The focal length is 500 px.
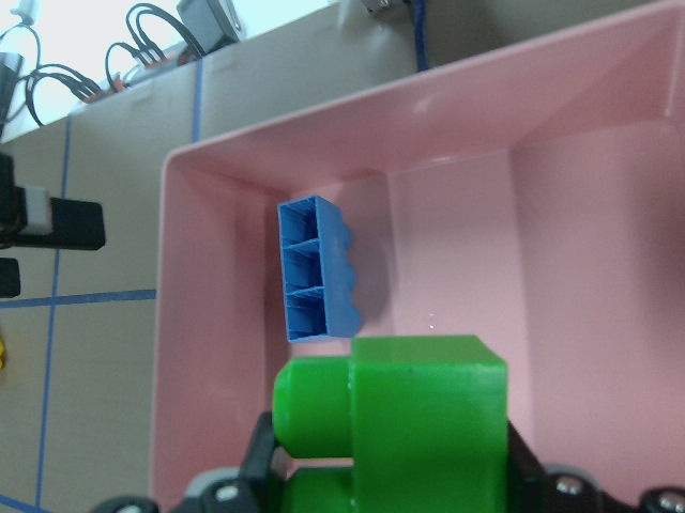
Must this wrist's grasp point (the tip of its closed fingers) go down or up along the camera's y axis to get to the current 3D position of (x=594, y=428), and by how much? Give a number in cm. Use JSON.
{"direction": "down", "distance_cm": 3.9}

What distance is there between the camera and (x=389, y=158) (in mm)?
349

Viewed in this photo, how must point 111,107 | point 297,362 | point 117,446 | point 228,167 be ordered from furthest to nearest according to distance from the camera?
point 111,107, point 117,446, point 228,167, point 297,362

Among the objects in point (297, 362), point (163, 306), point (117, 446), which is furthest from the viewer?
point (117, 446)

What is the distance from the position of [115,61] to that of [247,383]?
51.2 cm

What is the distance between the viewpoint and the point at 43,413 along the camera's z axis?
0.580 meters

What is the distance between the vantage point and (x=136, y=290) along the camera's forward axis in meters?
0.518

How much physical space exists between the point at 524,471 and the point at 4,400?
2.338 feet

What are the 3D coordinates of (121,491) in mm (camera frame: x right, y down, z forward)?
(-220, 232, 490)

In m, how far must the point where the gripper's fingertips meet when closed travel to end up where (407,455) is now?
0.036

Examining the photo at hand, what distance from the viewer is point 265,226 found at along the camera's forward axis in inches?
16.62

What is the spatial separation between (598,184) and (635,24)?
0.350 ft

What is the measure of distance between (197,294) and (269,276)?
0.230 feet

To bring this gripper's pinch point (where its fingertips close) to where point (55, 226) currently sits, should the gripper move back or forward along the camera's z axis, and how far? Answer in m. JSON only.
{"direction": "forward", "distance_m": 0.028}

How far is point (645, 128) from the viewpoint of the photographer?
286 millimetres

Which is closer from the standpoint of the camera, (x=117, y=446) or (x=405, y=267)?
(x=405, y=267)

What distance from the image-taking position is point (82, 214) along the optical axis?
201 millimetres

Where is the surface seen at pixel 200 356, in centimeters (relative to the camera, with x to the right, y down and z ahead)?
(-10.3, 7.2, 35.8)

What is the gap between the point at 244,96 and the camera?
18.55 inches

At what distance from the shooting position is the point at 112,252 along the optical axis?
1.797 ft

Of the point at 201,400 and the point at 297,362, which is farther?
the point at 201,400

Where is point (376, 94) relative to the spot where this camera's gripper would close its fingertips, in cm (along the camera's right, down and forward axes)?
(0.5, -14.5, 10.8)

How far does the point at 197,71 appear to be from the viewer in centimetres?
51.3

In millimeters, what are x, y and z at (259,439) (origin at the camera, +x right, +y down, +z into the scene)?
(-23, 50, 135)

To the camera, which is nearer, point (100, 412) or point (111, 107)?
point (100, 412)

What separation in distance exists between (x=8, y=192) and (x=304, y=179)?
9.58 inches

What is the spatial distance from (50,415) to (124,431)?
0.450ft
